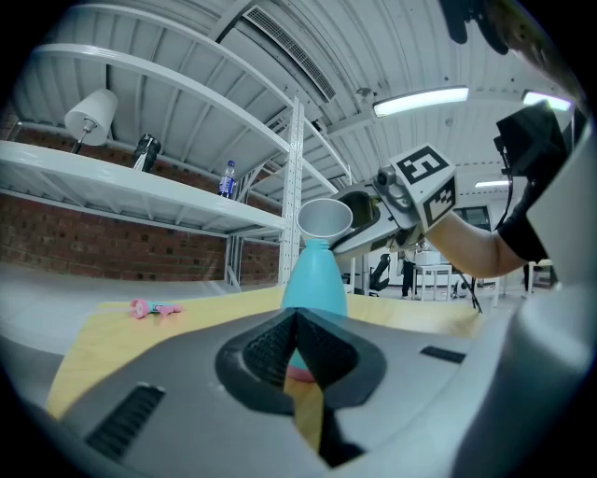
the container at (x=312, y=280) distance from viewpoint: 5.2 inches
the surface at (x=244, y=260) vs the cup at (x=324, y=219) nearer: The cup at (x=324, y=219)
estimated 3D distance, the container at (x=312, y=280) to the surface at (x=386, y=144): 117.8 inches
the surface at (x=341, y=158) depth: 100.7 inches
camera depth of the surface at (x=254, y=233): 32.1 inches
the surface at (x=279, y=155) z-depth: 51.0 inches
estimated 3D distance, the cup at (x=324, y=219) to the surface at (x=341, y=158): 116.8 inches
